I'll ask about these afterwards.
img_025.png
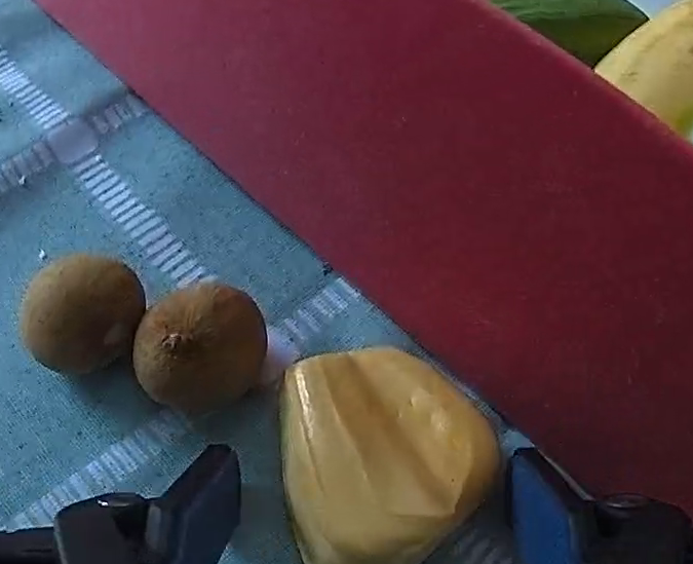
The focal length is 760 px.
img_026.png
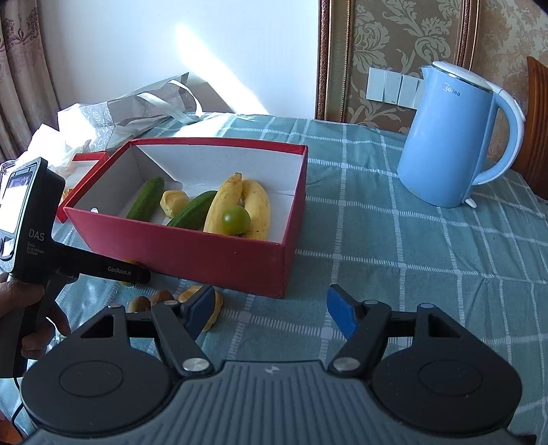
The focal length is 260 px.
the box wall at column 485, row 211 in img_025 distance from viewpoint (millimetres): 140
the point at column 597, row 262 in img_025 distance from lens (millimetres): 126
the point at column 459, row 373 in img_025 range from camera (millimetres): 182
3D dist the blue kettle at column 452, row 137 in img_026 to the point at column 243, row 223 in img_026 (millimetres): 338
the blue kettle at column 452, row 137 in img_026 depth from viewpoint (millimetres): 309
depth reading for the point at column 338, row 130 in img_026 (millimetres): 564
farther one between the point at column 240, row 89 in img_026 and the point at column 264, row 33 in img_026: point at column 240, row 89 in img_026
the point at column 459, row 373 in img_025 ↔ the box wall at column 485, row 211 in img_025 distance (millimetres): 54
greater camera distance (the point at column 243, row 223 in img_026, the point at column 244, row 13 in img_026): point at column 244, row 13 in img_026
